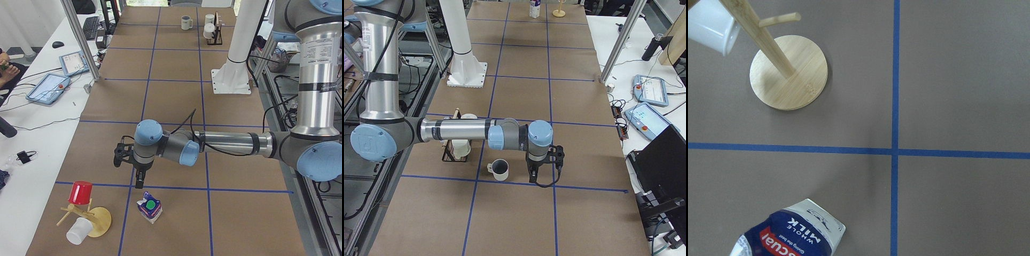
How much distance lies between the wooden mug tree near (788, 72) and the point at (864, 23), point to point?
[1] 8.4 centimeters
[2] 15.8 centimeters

[2] 15.8 centimeters

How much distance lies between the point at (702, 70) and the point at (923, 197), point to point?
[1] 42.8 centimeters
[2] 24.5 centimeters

[1] 42.8 centimeters

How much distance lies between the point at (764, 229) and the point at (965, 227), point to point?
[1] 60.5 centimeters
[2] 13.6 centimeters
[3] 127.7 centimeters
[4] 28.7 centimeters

[4] 28.7 centimeters

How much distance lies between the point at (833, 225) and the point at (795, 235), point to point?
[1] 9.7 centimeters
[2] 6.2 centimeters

[1] 9.7 centimeters

